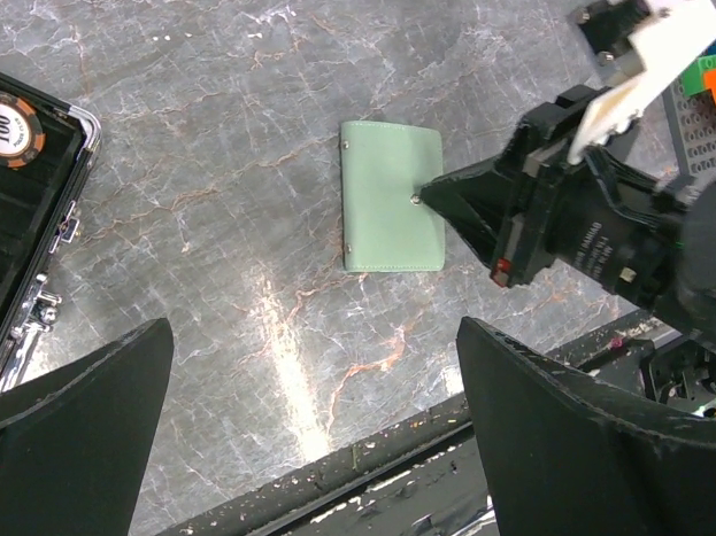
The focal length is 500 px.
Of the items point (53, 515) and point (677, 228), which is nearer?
point (53, 515)

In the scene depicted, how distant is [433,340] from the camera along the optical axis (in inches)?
14.97

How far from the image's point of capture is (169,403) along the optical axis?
0.955ft

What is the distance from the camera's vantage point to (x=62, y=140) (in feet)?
0.824

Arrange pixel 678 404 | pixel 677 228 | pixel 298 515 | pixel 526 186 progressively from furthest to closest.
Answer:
1. pixel 678 404
2. pixel 298 515
3. pixel 526 186
4. pixel 677 228

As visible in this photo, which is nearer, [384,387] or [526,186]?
[526,186]

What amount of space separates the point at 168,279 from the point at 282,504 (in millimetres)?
166

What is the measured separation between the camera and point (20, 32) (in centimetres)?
26.3

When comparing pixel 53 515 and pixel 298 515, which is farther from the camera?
pixel 298 515

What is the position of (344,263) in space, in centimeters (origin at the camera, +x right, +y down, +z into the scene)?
(-1.0, -0.3, 34.7)

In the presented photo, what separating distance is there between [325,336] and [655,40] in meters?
0.238

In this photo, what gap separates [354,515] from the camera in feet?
1.126

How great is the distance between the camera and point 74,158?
0.238 m

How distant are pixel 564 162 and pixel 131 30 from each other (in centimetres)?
25.7

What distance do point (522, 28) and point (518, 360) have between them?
410 mm

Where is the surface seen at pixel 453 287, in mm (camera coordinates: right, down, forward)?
(72, 15, 391)

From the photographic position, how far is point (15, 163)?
0.811 feet

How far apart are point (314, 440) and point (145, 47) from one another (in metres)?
0.273

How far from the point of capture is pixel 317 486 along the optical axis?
1.106ft

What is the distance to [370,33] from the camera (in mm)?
367

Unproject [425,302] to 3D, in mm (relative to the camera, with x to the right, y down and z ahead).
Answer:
(50, 26, 378)

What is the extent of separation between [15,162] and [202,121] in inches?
4.27

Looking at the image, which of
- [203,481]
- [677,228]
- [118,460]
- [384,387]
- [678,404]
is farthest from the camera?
[678,404]
